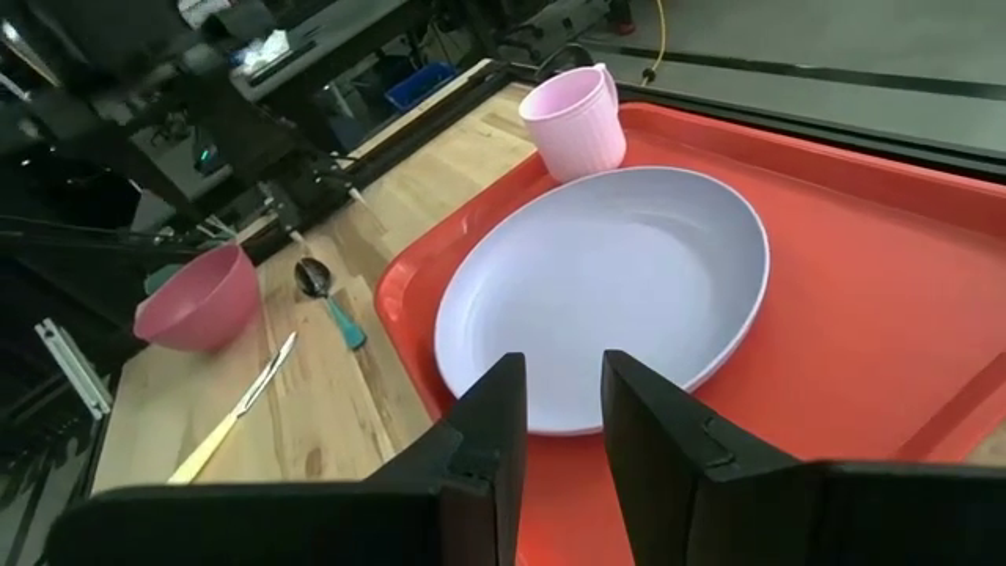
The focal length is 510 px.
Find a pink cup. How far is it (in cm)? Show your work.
Position in the image: (572, 121)
Opposite edges: (530, 136), (618, 111)
Size in pixels = sqrt((618 - 530)^2 + (136 - 111)^2) = 91 px
Real size: about 8.5 cm
Distance = focal length * real size / size in pixels = 510 * 8.5 / 91 = 47.6 cm
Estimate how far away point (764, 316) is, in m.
0.328
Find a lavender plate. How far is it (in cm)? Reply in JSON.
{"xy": [605, 291], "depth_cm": 39.6}
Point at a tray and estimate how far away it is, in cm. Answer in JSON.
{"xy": [881, 299], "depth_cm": 30.1}
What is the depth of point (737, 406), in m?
0.295
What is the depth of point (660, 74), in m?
2.595
